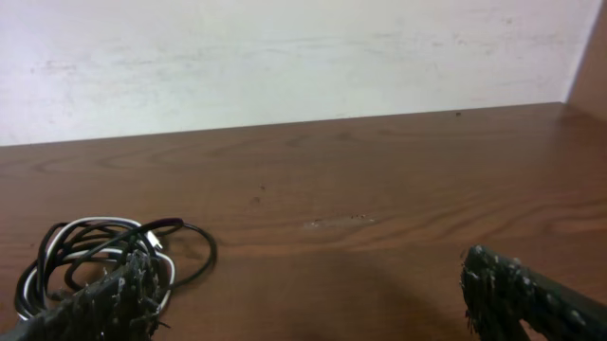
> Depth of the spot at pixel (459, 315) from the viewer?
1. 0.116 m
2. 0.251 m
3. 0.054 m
2
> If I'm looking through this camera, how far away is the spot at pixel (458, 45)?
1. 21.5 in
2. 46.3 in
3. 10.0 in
1
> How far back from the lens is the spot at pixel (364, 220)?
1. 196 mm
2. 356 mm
2
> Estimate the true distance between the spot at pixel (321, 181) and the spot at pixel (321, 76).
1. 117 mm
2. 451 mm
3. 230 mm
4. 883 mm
3
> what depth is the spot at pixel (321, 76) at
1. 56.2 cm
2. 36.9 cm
1
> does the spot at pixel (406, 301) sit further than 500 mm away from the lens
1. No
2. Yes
1
